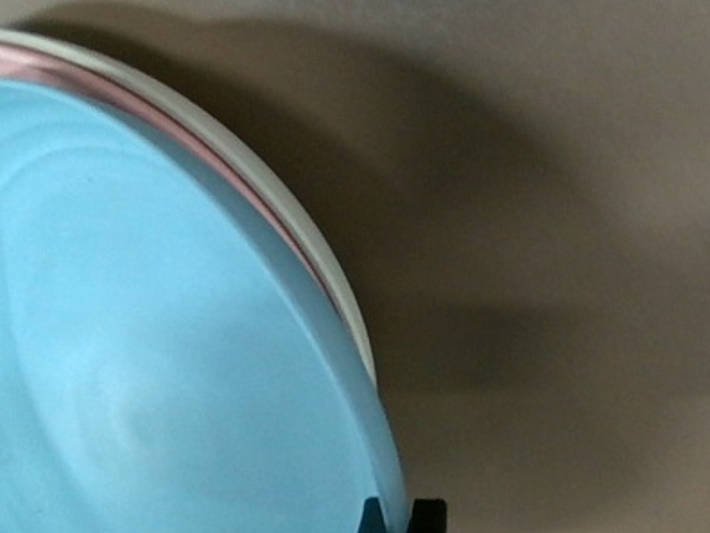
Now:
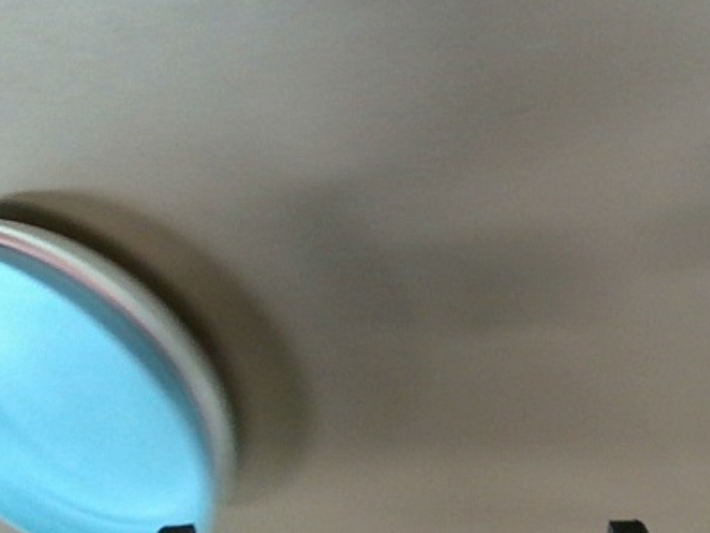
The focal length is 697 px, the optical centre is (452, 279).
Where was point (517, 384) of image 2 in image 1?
out of view
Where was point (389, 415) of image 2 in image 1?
[668, 406]
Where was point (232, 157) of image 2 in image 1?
out of view
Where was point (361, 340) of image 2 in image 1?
[652, 277]
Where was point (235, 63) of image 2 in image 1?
out of view
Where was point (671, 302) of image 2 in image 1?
out of view
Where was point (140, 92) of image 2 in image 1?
out of view
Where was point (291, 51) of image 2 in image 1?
out of view
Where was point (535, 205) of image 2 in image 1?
out of view
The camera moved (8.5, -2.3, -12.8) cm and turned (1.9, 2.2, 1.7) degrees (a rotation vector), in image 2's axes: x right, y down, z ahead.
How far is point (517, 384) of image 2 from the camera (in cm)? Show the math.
In image 1: out of view, so can't triangulate
Depth ≈ 29.7 cm
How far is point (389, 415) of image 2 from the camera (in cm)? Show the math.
In image 1: (668, 406)
Lens distortion: small
With the camera's turn undone = (668, 406) rotated by (-1.9, -2.2, -1.7) degrees = (644, 422)
Parallax in x = 644 − 389 = 255 px
Pixels from centre = 644 − 452 = 192 px
Depth = (focal length × move right − pixels from centre × move ahead) / parallax = (697 × 8.5 − 192 × (-12.8)) / 255 = (5924.5 − (-2457.6)) / 255 = 8382.1 / 255 = 32.9 cm
